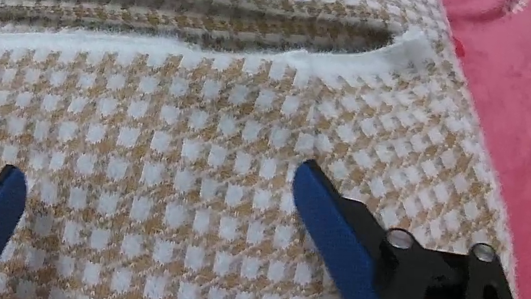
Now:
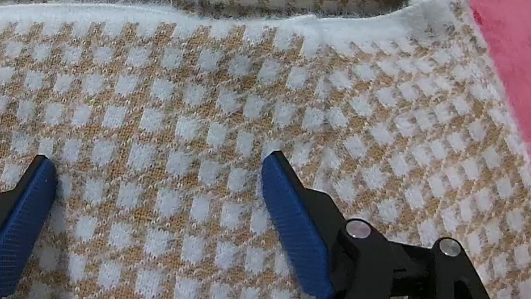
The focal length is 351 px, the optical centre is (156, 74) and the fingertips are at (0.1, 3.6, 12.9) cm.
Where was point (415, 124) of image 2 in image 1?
[393, 151]
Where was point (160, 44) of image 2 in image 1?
[168, 73]
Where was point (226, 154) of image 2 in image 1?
[225, 173]
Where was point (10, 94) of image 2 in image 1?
[28, 116]
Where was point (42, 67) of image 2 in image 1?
[58, 91]
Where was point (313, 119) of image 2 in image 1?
[305, 142]
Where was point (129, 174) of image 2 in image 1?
[142, 190]
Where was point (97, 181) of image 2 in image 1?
[112, 194]
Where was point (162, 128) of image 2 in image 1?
[170, 149]
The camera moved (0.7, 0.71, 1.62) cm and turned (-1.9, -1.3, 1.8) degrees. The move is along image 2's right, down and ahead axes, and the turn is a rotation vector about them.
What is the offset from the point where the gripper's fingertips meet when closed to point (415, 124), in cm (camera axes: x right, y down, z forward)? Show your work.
Same point in image 1: (393, 151)
Lens distortion: too large to triangulate
Estimated depth ≈ 10.9 cm
Right of the camera ≈ 10.2 cm
Down from the camera ≈ 2.0 cm
From the fingertips = (right, down, depth) - fingertips = (10.2, 2.0, 10.9) - (0.1, 3.6, 12.9) = (10.1, -1.6, -2.0) cm
Is that point where the fingertips would close? no
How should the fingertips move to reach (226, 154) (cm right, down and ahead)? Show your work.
Same point in image 1: (225, 173)
Lens distortion: small
With the camera's turn undone = (225, 173) rotated by (1.9, 1.3, -1.8) degrees = (236, 159)
Shift in x = 236 - 226 = 10 px
Pixels from centre = 236 - 156 = 80 px
Depth = (focal length * move right - pixels from centre * move ahead) / shift = (351 * 0.7 - 80 * 1.62) / 10 = (245.7 - 129.6) / 10 = 116.1 / 10 = 11.6 cm
Right of the camera ≈ 2.4 cm
Down from the camera ≈ 2.8 cm
From the fingertips = (right, down, depth) - fingertips = (2.4, 2.8, 11.6) - (0.1, 3.6, 12.9) = (2.3, -0.8, -1.3) cm
Is that point where the fingertips would close? maybe
